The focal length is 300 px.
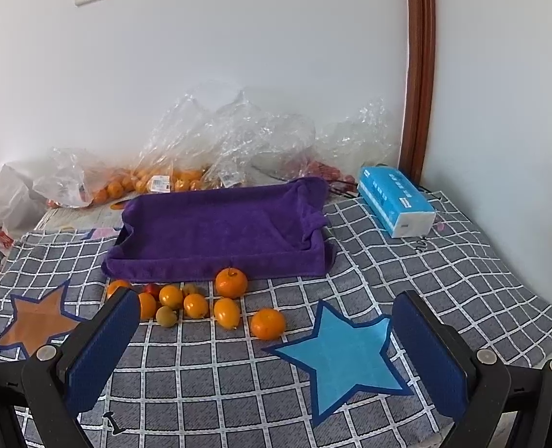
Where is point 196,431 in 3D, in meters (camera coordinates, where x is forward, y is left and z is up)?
(0.239, 0.077, -0.210)

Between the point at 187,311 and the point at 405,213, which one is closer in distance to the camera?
the point at 187,311

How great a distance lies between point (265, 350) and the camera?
322 mm

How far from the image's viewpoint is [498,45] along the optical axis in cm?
37.0

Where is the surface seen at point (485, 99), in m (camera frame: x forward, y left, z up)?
(0.456, -0.429, 0.243)

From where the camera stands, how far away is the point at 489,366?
6.0 cm

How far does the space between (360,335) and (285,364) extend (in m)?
0.098

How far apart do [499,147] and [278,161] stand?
18.00 inches

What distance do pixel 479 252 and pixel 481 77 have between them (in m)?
0.353

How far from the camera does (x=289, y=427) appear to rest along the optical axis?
0.248 metres

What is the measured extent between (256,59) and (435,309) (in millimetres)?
602

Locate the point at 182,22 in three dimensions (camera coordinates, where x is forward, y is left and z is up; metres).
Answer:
(0.519, 0.203, 0.439)

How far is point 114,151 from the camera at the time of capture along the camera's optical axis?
65.8cm

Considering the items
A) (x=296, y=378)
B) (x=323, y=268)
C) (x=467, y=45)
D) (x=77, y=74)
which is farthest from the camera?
(x=77, y=74)

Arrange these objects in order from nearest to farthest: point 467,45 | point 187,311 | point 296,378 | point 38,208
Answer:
1. point 296,378
2. point 187,311
3. point 467,45
4. point 38,208

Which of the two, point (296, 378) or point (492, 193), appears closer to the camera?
point (296, 378)

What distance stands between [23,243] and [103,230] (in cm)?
19.8

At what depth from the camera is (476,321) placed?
318mm

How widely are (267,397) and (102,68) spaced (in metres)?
0.720

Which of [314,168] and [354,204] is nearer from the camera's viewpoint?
[354,204]

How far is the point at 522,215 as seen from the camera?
413 millimetres

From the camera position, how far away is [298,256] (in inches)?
16.36

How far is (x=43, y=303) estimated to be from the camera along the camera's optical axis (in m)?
0.350
